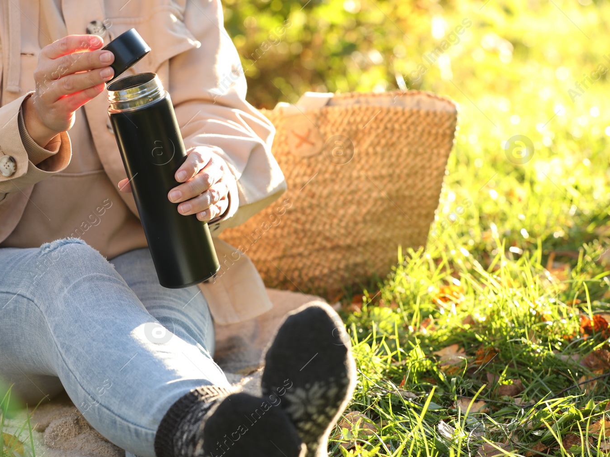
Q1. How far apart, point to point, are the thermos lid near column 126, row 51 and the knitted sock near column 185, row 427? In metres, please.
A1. 0.376 metres

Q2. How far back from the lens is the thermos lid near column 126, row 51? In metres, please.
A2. 0.921 metres

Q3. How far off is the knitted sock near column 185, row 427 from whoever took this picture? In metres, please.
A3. 0.844 metres

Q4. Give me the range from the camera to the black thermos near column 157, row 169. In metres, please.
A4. 0.955 metres

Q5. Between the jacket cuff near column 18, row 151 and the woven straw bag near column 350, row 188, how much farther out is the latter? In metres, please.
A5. 0.473 metres

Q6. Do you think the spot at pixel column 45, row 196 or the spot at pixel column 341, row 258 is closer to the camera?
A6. the spot at pixel column 45, row 196

